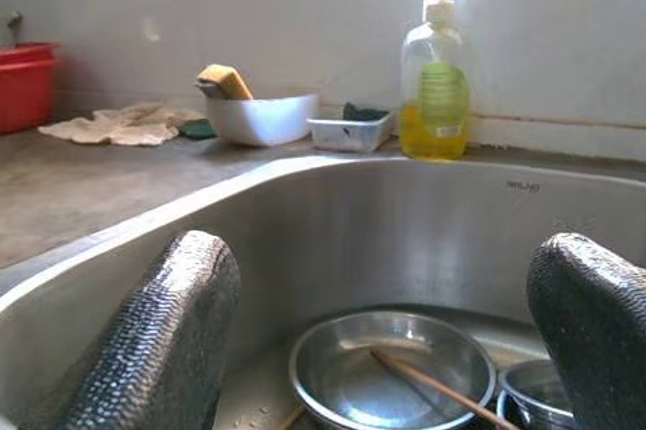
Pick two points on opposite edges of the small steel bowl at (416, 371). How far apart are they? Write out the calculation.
Physical size ≈ 17.7 cm
Endpoints: (300, 399), (485, 355)
Size in pixels = √((485 - 300)² + (399 - 355)²) = 190 px
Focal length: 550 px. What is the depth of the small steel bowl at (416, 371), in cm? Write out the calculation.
Distance = focal length × physical size / size in pixels = 550 × 17.7 / 190 = 51.2 cm
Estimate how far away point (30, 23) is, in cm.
91.2
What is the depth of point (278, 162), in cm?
55.5
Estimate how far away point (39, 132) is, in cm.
75.6
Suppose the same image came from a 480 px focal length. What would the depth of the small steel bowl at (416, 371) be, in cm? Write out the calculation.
Distance = focal length × physical size / size in pixels = 480 × 17.7 / 190 = 44.7 cm
